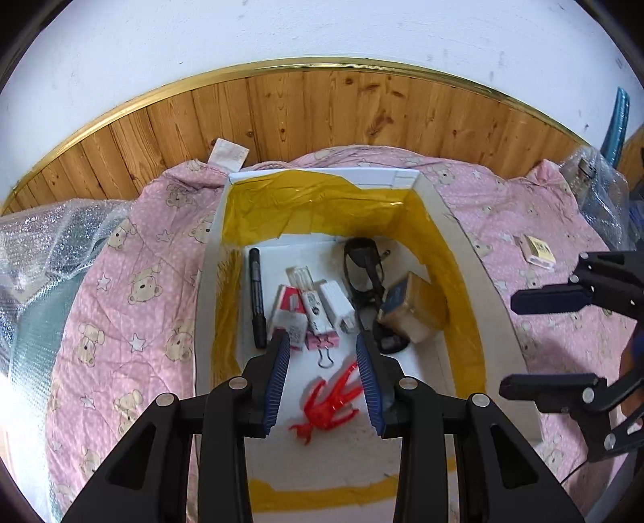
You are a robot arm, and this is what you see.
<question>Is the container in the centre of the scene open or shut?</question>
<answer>The container is open at the top, with its contents visible.</answer>
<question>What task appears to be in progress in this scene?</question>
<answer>The gripper appears to be picking up or placing small items in a container.</answer>
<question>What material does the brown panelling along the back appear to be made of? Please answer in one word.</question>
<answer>Wood</answer>
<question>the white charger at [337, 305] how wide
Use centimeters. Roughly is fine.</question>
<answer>3 cm</answer>
